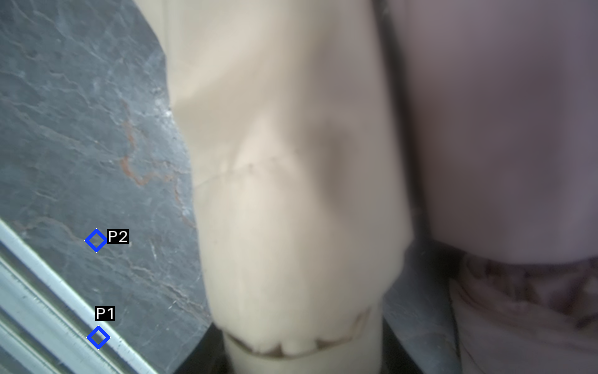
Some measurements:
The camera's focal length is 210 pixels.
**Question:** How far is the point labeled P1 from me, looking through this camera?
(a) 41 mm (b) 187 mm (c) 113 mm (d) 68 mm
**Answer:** c

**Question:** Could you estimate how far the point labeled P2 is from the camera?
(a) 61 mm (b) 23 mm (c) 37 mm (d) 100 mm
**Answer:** d

